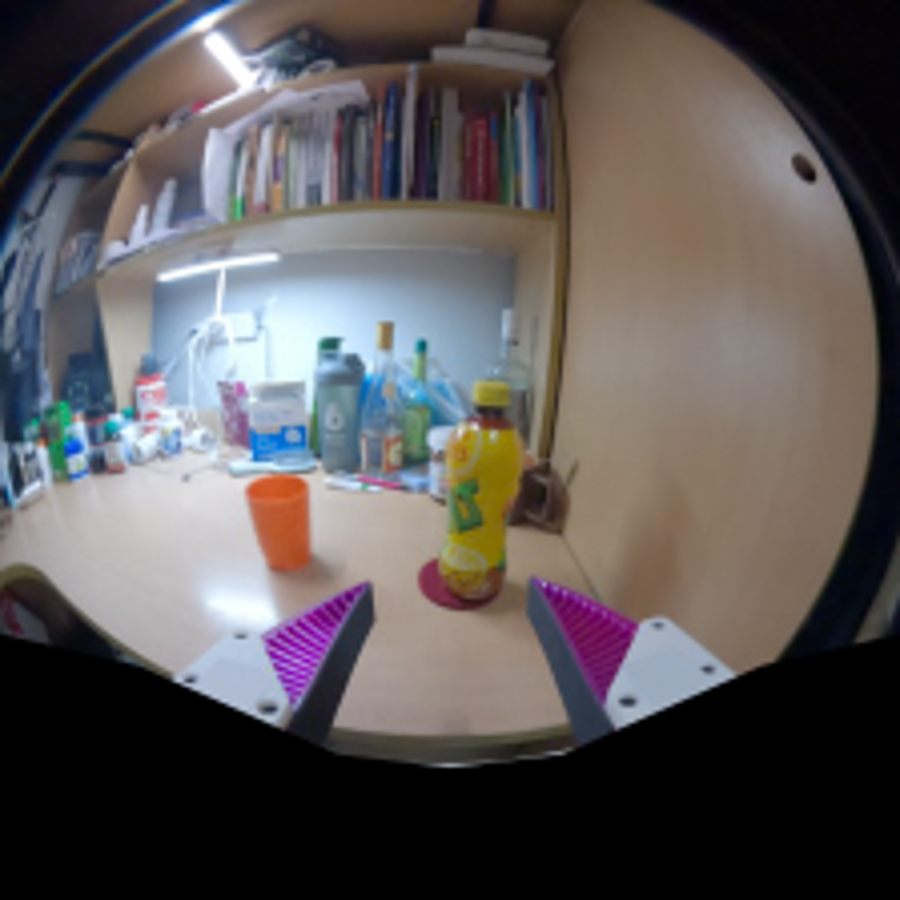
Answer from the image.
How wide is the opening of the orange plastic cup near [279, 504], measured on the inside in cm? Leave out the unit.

7

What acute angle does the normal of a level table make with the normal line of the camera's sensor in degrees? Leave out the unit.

72

